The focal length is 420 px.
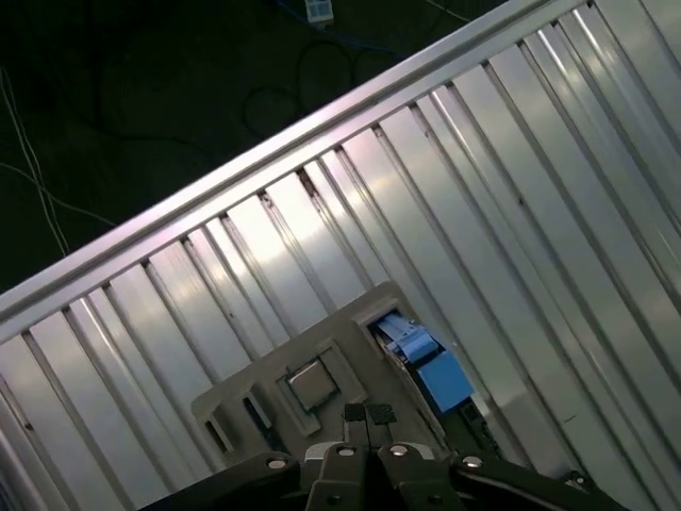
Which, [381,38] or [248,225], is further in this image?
[381,38]

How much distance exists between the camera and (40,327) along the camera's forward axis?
0.368 meters

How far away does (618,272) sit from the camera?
389 mm

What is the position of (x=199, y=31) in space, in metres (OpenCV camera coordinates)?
(-0.400, -0.661, 1.207)

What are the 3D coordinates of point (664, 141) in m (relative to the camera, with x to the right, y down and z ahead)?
(0.310, -0.113, 0.396)

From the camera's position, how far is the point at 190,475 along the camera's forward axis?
0.367 metres

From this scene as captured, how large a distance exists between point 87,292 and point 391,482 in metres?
0.362

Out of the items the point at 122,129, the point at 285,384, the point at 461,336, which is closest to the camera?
the point at 285,384

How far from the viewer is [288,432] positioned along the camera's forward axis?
0.364 meters

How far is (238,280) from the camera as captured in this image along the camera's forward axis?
14.86 inches

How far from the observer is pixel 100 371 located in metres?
0.371

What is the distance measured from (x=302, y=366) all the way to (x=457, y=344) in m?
0.141

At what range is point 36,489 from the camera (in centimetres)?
36.2

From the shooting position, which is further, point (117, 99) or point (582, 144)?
point (117, 99)

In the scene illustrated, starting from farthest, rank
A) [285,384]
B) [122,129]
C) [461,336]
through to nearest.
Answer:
[122,129] → [461,336] → [285,384]

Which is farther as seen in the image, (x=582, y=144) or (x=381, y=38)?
(x=381, y=38)

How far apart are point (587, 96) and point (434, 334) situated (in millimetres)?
268

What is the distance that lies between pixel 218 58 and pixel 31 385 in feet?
3.588

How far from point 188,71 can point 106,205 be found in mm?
448

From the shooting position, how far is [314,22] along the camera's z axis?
1226 millimetres

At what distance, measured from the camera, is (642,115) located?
0.397 m

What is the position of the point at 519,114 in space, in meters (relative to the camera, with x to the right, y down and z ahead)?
(0.171, -0.137, 0.395)

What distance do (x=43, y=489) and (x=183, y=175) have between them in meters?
0.958
